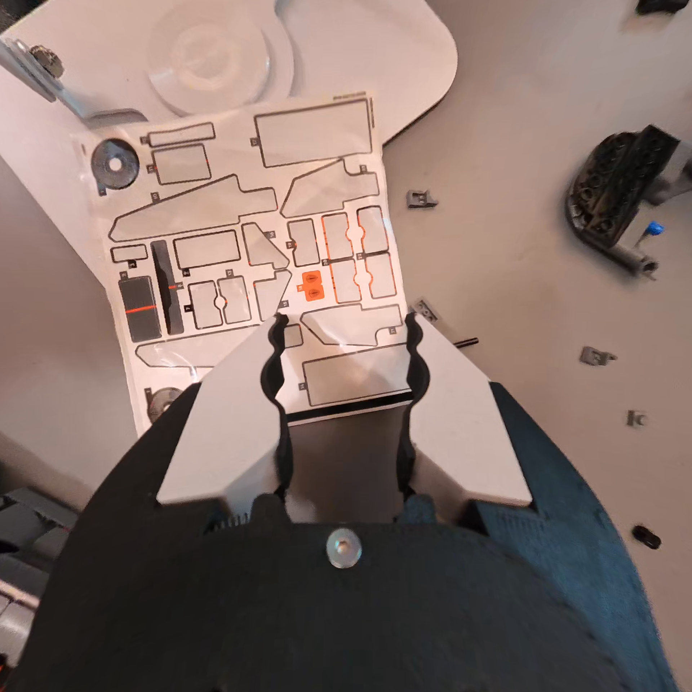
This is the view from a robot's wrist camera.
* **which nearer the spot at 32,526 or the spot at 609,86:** The spot at 32,526
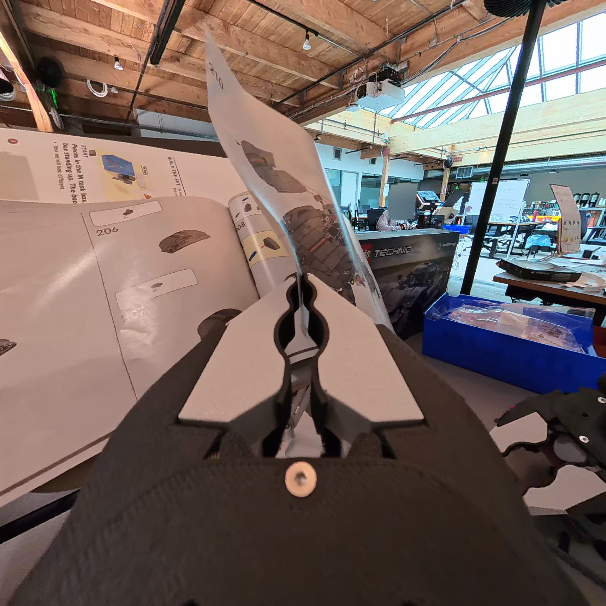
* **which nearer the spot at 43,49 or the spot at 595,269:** The spot at 595,269
